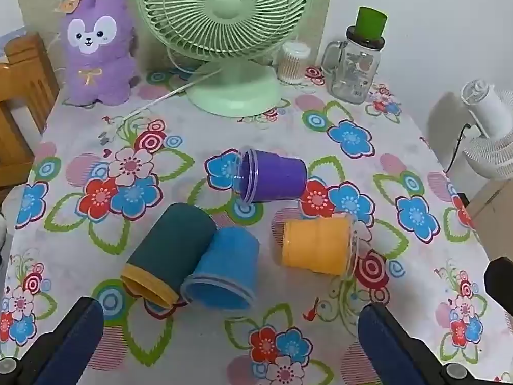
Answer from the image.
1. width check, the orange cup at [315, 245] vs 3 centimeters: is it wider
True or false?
True
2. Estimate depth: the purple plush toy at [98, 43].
43 centimeters
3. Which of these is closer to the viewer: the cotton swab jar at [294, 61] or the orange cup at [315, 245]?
The orange cup
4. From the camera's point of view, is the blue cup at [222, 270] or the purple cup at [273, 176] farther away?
The purple cup
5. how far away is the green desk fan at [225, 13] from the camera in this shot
32 centimeters
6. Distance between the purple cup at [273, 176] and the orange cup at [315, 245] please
10 centimeters
